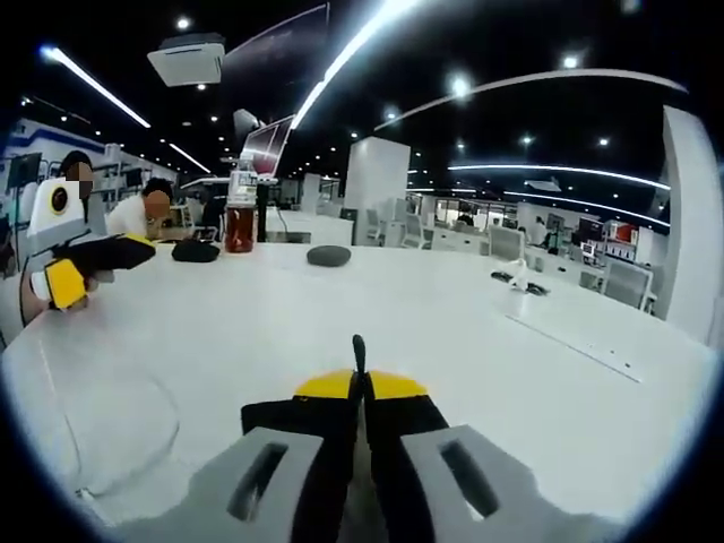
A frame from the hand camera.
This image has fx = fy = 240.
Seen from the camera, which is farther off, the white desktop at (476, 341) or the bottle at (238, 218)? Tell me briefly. The bottle is deeper.
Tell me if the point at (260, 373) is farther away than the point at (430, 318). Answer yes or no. No
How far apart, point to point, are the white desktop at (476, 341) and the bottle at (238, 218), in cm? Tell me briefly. Somewhere around 46.6 centimetres.
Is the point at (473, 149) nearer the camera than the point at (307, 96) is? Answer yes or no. No
